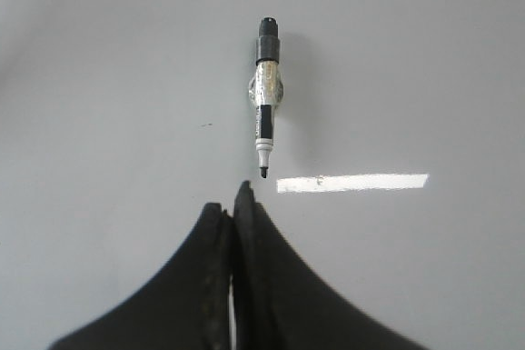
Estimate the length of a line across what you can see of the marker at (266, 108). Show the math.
Physical size: about 13.5 cm
Endpoints: (266, 18), (266, 177)
Apparent size = 177 - 18 = 159 px
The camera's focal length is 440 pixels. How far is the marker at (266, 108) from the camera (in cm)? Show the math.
Distance from the camera = focal length * physical size / apparent size = 440 * 13.5 / 159 = 37.4 cm
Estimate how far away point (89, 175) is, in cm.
37.7
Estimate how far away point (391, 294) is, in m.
0.348
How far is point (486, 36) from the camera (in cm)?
39.0
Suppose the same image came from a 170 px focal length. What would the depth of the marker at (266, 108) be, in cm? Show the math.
Distance from the camera = focal length * physical size / apparent size = 170 * 13.5 / 159 = 14.4 cm
